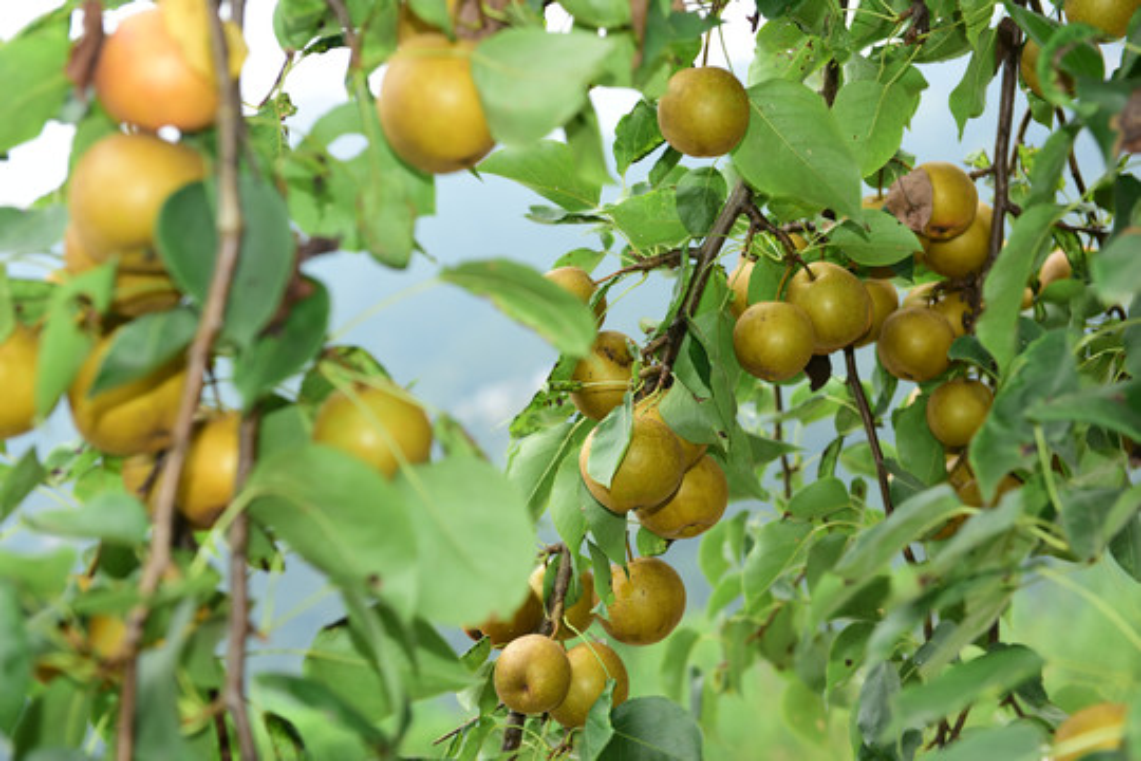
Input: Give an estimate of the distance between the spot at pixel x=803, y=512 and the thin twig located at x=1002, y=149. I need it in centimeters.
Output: The straight-line distance between the spot at pixel x=803, y=512 and the thin twig located at x=1002, y=149 is 37 cm.
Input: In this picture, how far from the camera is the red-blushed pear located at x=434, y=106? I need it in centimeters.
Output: The red-blushed pear located at x=434, y=106 is at a depth of 87 cm.
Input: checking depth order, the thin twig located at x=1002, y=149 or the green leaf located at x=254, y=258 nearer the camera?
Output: Weighing the thin twig located at x=1002, y=149 against the green leaf located at x=254, y=258 for camera distance, the nearer is the green leaf.
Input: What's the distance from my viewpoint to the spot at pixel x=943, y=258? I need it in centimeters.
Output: Measured from the camera, the spot at pixel x=943, y=258 is 152 cm away.
